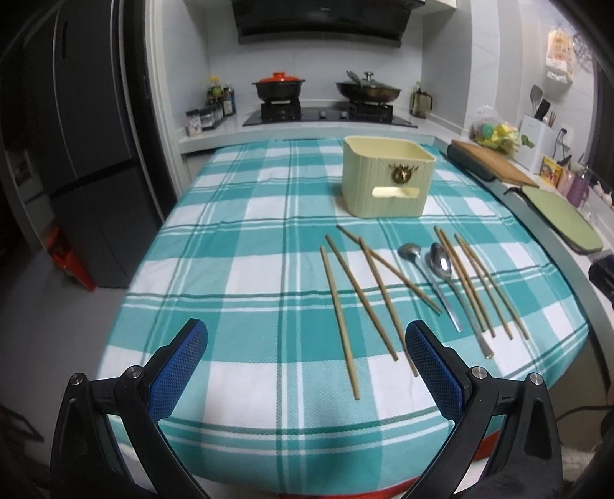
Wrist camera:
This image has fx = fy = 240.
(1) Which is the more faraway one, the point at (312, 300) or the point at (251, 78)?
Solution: The point at (251, 78)
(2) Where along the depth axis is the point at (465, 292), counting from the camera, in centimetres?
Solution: Approx. 29.4 cm
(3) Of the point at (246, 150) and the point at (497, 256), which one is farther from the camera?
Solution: The point at (246, 150)
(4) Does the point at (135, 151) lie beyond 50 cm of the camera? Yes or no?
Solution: Yes
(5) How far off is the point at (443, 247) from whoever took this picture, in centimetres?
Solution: Approx. 33.4 cm
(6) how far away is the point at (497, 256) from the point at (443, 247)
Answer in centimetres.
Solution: Approx. 15.0 cm
